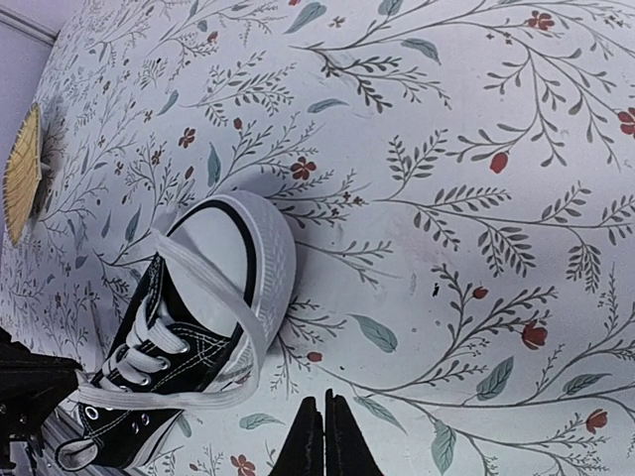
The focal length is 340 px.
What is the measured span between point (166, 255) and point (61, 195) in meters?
0.29

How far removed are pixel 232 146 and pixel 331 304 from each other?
117 mm

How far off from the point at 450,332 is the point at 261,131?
0.504 ft

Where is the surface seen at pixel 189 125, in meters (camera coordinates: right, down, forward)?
(-0.096, -0.082, 0.228)

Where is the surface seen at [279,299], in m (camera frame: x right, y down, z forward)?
(-0.018, 0.029, 0.152)

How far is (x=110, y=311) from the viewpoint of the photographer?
245 millimetres

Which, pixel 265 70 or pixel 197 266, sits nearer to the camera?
pixel 197 266

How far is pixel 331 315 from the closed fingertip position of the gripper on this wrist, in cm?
7.1

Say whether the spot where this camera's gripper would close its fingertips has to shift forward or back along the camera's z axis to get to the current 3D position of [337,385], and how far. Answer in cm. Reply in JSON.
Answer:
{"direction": "forward", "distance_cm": 6.4}

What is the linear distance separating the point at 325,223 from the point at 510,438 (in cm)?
14.0

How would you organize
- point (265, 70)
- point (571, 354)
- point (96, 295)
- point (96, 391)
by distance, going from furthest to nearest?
point (96, 295) > point (265, 70) > point (96, 391) > point (571, 354)

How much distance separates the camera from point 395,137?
16.2 centimetres

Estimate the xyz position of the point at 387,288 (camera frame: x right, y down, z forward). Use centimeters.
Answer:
(3.2, 2.4, 15.4)

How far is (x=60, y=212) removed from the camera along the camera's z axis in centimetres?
31.7

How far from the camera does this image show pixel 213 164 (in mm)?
211

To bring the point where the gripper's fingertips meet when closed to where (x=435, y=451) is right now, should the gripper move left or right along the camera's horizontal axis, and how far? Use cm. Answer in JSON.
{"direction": "right", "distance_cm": 5.4}

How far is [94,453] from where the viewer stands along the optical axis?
148mm

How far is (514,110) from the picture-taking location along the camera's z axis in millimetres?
137

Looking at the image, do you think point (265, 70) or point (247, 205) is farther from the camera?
point (265, 70)

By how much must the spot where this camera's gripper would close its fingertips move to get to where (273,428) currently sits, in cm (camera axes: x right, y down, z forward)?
(-2.7, 5.6, 7.5)

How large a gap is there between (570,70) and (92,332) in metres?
0.40

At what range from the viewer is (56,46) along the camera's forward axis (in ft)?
1.62

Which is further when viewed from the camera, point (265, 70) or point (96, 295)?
point (96, 295)

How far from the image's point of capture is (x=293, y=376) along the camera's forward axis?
16.8cm

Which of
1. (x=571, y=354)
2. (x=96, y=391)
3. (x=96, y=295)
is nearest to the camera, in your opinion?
(x=571, y=354)

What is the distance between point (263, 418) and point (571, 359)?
162 millimetres

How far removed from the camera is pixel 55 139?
36.6cm
